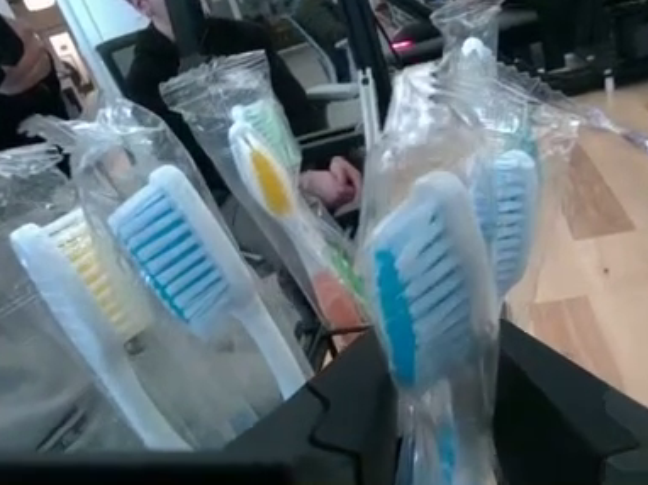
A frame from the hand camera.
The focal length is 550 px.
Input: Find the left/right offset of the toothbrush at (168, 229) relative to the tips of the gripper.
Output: Just about 2.0 inches to the left.
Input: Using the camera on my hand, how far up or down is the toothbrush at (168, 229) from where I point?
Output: Just 0.9 inches up.
